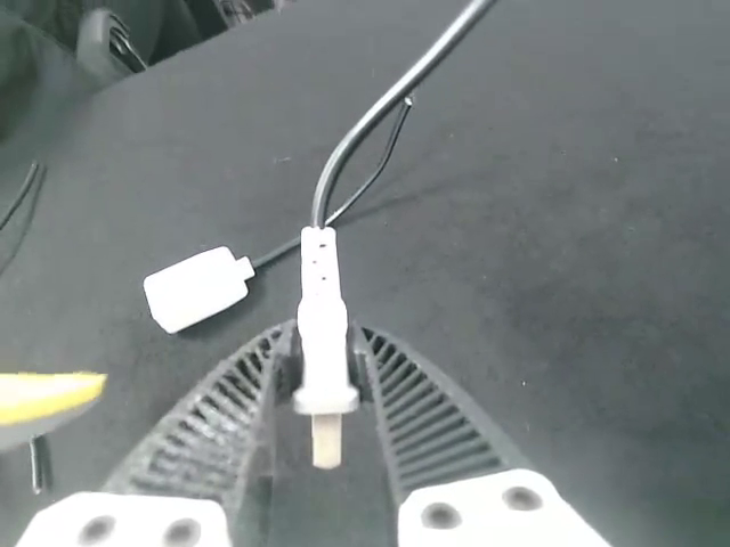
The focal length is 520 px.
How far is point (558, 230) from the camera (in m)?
0.253
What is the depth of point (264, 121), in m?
0.351
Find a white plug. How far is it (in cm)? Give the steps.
Pixel: (194, 290)
Opposite edges: (149, 309), (251, 264)
Size in pixels = sqrt((251 - 149)**2 + (309 - 264)**2) = 111 px
True size ~ 5.8 cm
Depth = focal length * true size / size in pixels = 520 * 5.8 / 111 = 27.2 cm
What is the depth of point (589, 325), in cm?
22.7
